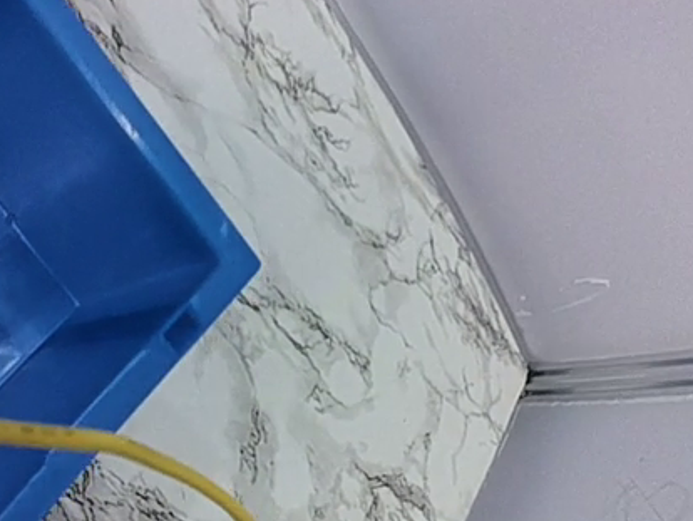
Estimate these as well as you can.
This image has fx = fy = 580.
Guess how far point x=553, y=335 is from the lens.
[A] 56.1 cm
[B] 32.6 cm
A
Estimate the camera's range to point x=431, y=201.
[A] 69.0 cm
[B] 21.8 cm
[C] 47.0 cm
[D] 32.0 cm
C
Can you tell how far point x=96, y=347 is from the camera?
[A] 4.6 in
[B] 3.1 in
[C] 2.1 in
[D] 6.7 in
D
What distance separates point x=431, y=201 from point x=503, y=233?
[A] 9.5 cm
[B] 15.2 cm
A
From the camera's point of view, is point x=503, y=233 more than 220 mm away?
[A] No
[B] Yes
B
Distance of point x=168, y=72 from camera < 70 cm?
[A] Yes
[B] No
A
